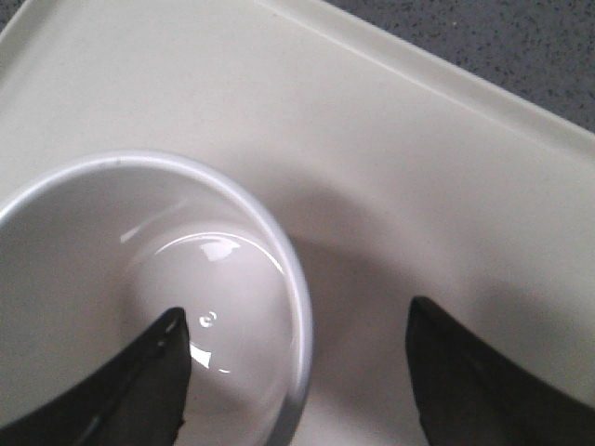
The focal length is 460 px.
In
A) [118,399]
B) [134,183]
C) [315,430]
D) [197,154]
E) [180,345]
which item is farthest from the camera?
[197,154]

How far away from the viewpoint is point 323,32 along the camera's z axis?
209 mm

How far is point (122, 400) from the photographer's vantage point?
0.074 meters

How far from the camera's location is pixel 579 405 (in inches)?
2.69

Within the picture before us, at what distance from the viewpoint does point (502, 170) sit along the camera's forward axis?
0.192 metres

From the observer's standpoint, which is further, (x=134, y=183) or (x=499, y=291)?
(x=499, y=291)

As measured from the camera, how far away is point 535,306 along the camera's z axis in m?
0.181

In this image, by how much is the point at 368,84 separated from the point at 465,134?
0.047m

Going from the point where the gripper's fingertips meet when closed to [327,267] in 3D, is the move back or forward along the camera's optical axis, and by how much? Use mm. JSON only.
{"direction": "forward", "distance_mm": 74}

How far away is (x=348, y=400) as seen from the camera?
181mm

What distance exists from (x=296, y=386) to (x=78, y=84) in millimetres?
180

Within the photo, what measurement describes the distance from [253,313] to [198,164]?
0.293 feet

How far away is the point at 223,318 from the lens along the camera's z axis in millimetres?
190

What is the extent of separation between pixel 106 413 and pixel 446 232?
0.498 feet

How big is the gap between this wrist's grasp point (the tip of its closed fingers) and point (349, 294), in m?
0.074

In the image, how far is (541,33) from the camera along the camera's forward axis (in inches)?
7.97

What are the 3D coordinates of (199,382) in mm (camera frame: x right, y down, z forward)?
(-39, 69, 186)

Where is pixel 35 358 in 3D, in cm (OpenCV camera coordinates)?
(-7.9, 4.5, 14.1)

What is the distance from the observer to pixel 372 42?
0.663 ft

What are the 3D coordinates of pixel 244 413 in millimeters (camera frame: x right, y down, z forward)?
(-20, 80, 183)

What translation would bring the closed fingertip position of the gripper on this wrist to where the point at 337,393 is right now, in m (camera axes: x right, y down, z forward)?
(0.014, 0.040, 0.065)

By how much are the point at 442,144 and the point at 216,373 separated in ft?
0.440

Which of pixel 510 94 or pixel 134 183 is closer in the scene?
pixel 134 183

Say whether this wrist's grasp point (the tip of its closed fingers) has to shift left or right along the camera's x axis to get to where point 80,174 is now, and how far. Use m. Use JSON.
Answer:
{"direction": "left", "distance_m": 0.059}

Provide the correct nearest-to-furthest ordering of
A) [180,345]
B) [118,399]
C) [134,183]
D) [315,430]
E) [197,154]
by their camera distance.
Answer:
[118,399], [180,345], [134,183], [315,430], [197,154]

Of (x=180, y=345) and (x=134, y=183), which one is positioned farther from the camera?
(x=134, y=183)

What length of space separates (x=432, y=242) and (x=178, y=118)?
0.124m
